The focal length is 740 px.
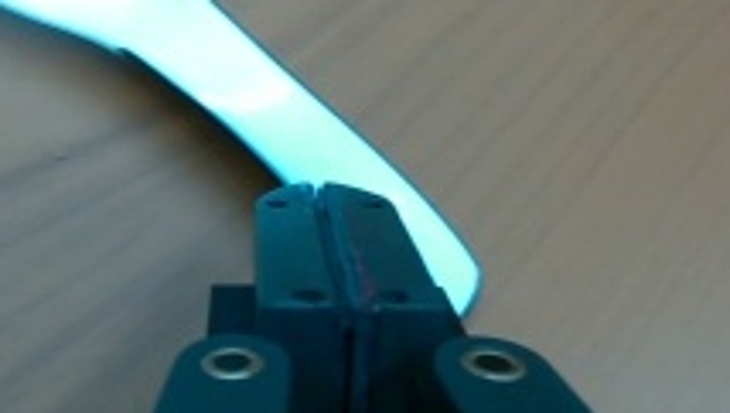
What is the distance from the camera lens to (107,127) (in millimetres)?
125

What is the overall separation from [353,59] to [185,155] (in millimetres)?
38

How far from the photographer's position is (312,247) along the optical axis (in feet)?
0.29

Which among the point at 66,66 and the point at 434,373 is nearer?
the point at 434,373

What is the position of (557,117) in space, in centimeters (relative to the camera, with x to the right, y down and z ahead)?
(3.5, -1.6, 14.5)

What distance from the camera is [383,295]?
8.0 centimetres

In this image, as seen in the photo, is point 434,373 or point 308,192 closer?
point 434,373

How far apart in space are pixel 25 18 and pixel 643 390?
122 millimetres

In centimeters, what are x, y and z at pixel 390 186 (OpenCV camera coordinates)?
(0.3, -0.3, 11.0)

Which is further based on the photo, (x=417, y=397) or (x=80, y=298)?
(x=80, y=298)

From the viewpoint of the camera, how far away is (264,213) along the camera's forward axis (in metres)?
0.10

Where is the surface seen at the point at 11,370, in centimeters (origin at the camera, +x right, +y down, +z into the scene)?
(-5.3, 2.5, 10.5)

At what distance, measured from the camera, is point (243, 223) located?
0.12 m

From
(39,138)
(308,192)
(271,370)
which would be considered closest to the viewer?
(271,370)

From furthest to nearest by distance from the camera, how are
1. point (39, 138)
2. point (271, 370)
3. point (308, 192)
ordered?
1. point (39, 138)
2. point (308, 192)
3. point (271, 370)

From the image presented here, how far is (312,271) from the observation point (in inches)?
3.26

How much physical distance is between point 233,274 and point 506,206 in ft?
0.16

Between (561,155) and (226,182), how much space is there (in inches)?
2.43

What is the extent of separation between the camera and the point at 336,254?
88 millimetres

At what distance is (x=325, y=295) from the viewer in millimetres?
79

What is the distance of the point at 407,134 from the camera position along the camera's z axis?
137mm

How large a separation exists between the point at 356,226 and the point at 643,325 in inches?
2.45

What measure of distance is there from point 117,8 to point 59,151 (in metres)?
0.03
